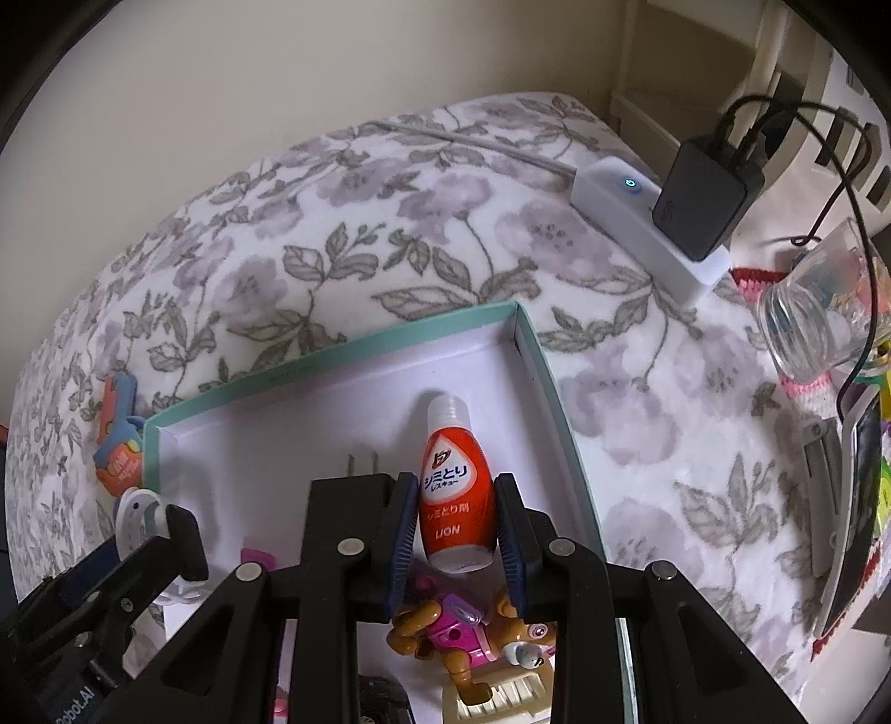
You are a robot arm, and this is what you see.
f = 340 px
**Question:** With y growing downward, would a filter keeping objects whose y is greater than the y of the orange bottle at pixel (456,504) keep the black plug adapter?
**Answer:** No.

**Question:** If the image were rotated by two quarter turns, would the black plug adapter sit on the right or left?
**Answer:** Left.

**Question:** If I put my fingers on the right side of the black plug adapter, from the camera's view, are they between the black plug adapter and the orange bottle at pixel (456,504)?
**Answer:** No.

